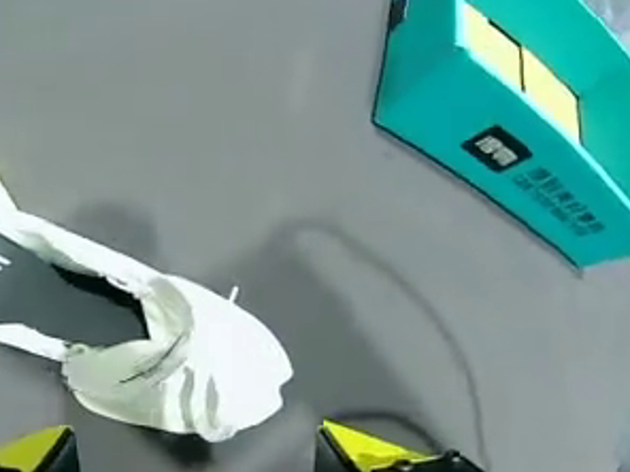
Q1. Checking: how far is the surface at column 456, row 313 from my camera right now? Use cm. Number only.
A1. 43.5

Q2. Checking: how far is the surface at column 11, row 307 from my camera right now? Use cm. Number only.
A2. 24.3

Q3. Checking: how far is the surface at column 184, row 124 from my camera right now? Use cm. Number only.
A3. 35.8

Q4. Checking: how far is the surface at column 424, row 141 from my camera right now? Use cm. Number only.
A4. 43.6

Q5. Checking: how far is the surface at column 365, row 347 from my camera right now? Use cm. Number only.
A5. 38.4

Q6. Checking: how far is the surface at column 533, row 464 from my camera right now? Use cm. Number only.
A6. 45.4

